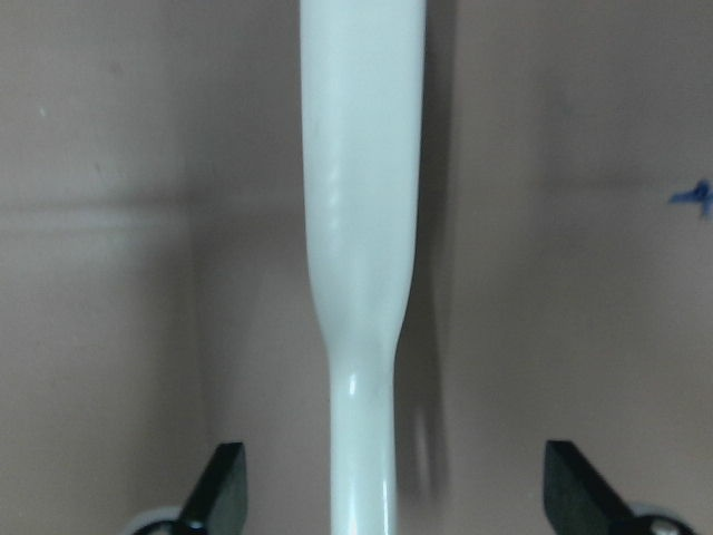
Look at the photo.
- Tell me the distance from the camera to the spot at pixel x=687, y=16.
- Approx. 21.6 centimeters.
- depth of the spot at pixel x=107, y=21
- Approx. 20.9 centimeters.
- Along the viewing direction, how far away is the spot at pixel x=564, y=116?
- Approx. 22.5 centimeters.
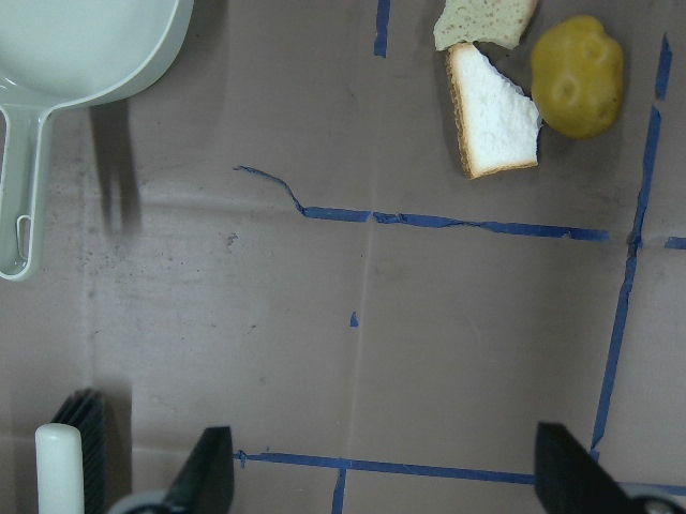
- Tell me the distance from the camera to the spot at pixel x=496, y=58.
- Approx. 41.5 centimeters.
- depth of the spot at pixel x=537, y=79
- Approx. 39.5 centimeters.
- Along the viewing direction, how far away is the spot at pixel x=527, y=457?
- Approx. 47.5 centimeters.
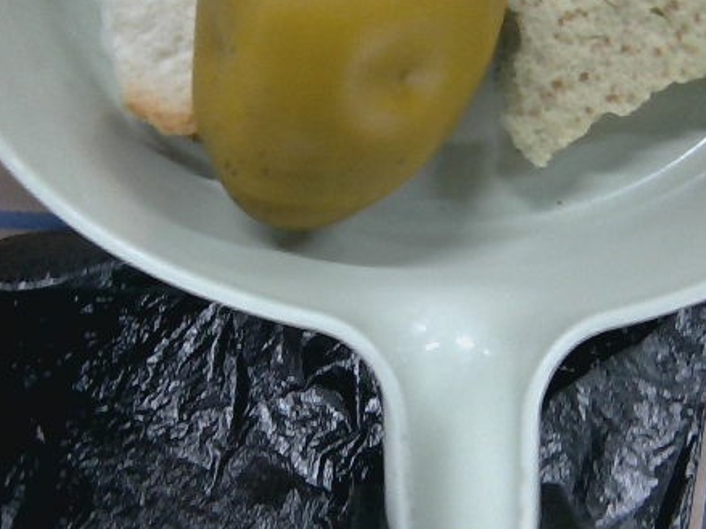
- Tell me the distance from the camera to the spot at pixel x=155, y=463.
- Approx. 34.7 centimeters.
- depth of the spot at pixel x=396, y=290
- Approx. 16.1 centimeters.
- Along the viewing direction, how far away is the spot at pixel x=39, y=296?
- Approx. 31.6 centimeters.
